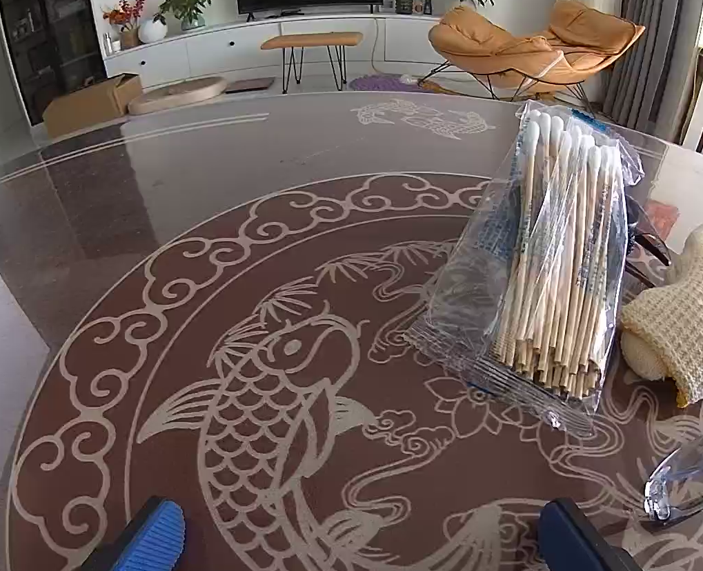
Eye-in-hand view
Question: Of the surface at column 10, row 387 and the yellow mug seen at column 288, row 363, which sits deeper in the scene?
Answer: I can't answer that: there isn't a yellow mug in the photo.

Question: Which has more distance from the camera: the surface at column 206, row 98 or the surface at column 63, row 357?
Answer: The surface at column 206, row 98.

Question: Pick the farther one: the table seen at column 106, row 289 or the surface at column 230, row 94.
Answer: The surface at column 230, row 94.

